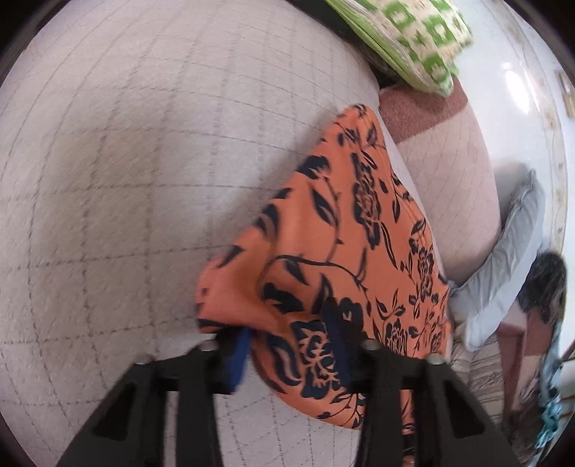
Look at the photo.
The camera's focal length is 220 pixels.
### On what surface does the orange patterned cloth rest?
The orange patterned cloth rests on a quilted bedspread.

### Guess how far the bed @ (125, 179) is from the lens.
9.3 centimetres

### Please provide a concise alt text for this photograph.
A wrist-mounted camera view of dark gripper fingers near a crumpled orange cloth with a dark leafy print.

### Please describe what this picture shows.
The picture shows dark gripper fingers in front of a patterned orange cloth lying on quilted bedding, with other fabric items in the background.

